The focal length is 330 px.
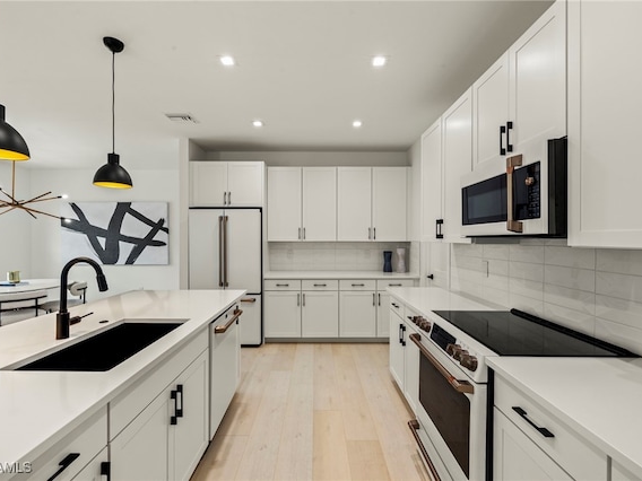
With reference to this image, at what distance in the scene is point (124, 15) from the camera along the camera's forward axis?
1.86 m

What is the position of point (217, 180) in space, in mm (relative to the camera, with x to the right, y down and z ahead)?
(-1340, -781, 4253)

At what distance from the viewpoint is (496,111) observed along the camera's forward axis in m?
1.85

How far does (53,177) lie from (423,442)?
7219mm

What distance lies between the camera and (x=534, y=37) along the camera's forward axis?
59.6 inches

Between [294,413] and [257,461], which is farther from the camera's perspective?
[294,413]

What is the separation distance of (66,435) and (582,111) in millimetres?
1913

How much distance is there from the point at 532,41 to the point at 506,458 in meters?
1.76

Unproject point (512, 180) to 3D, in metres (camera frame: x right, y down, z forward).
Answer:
(0.88, -0.28, 1.55)

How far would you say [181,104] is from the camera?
124 inches

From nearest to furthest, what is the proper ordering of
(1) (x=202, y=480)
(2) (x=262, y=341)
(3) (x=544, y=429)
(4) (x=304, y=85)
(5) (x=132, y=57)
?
(3) (x=544, y=429)
(1) (x=202, y=480)
(5) (x=132, y=57)
(4) (x=304, y=85)
(2) (x=262, y=341)

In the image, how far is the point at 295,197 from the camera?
451cm

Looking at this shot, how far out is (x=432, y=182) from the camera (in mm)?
2848

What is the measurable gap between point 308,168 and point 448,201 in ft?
7.91

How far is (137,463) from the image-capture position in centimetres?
120

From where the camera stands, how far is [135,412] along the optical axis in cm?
119

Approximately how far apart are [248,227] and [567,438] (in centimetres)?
368

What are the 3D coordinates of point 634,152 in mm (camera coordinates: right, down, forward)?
(959, -268, 1032)

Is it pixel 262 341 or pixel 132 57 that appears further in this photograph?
pixel 262 341

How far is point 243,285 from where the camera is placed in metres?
4.14

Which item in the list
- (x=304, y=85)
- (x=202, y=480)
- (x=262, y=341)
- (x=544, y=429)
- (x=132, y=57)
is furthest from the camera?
(x=262, y=341)

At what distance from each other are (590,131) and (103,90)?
11.2ft
